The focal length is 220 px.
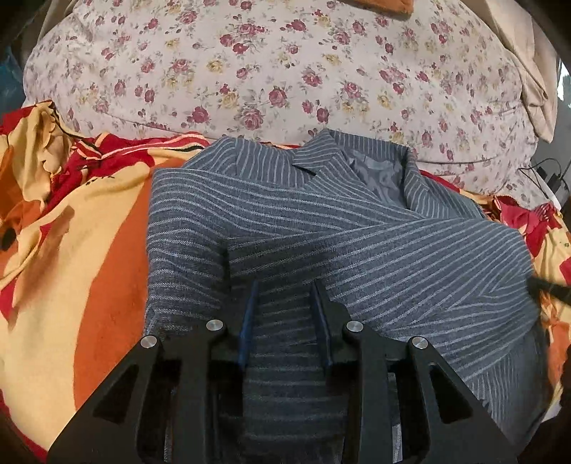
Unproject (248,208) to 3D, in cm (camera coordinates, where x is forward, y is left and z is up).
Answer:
(15.6, 2.4, 1.8)

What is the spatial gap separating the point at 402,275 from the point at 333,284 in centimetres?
5.4

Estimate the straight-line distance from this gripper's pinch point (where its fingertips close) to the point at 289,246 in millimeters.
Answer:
28

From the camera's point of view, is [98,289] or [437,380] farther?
[98,289]

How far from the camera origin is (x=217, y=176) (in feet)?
0.529

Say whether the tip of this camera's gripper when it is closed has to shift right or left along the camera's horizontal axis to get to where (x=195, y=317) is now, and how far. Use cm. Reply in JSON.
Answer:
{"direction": "left", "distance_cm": 4.2}

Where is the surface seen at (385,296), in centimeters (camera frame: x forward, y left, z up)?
(12.6, -6.6, -4.0)

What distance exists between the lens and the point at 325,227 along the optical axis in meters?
0.160

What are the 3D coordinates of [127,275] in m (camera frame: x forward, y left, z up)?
(0.119, 0.104, -0.028)

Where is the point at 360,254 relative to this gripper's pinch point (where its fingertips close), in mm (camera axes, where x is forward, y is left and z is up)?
(8, -51, 21)

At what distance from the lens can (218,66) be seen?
0.237 meters

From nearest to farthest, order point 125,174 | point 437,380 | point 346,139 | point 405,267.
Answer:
point 437,380 < point 405,267 < point 125,174 < point 346,139

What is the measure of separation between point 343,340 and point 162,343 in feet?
0.226

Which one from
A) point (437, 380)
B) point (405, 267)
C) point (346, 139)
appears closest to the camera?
point (437, 380)

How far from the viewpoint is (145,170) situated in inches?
8.06

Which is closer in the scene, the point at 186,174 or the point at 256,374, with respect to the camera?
the point at 256,374

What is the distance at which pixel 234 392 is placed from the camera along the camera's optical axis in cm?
6.7

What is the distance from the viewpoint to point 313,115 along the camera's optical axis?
273 millimetres

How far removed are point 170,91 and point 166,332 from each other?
1.034 ft

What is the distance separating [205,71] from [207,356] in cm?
33.5

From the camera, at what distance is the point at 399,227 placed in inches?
6.16

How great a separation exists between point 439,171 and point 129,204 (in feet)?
1.542

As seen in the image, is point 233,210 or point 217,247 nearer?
point 217,247

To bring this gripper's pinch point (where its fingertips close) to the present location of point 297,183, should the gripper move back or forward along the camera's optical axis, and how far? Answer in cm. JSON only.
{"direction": "forward", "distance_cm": 9.1}

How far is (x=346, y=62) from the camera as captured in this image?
25.4 cm

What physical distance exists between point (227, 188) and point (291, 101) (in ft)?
0.626

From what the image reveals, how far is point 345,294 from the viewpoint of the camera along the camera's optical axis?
0.124 metres
